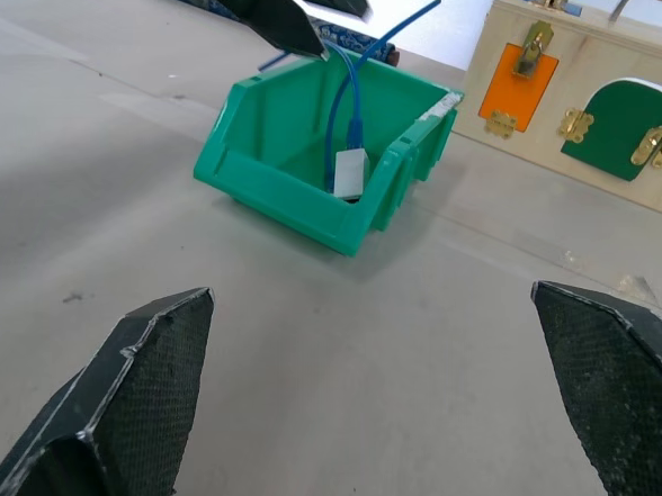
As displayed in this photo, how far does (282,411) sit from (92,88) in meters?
0.359

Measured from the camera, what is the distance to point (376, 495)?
0.179 meters

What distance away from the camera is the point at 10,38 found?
1.486 feet

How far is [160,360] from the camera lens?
0.074 metres

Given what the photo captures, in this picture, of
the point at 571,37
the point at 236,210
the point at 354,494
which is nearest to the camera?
the point at 354,494

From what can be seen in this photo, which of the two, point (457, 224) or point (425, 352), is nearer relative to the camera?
point (425, 352)

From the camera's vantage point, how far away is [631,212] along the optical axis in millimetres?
422

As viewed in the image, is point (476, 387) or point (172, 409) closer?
point (172, 409)

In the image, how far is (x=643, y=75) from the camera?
15.18 inches

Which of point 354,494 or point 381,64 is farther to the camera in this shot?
point 381,64

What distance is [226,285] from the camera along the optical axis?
25.5cm

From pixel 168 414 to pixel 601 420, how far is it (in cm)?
7.4

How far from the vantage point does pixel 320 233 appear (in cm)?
26.8

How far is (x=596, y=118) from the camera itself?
0.420 meters

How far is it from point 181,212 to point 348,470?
19.4 centimetres

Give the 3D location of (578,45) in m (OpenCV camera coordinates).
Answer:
(0.223, -0.183, 0.399)

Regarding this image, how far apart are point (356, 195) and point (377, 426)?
0.492 feet

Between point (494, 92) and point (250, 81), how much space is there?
0.927ft

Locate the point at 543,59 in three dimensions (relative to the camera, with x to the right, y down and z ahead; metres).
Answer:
(0.200, -0.179, 0.417)

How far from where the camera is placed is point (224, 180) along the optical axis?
279 mm

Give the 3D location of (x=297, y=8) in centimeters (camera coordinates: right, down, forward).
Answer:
(-1.9, -14.0, 25.9)

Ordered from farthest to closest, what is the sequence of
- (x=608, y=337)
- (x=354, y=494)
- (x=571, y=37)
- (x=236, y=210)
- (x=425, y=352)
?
(x=571, y=37), (x=236, y=210), (x=425, y=352), (x=354, y=494), (x=608, y=337)

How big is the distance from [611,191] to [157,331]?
0.490m
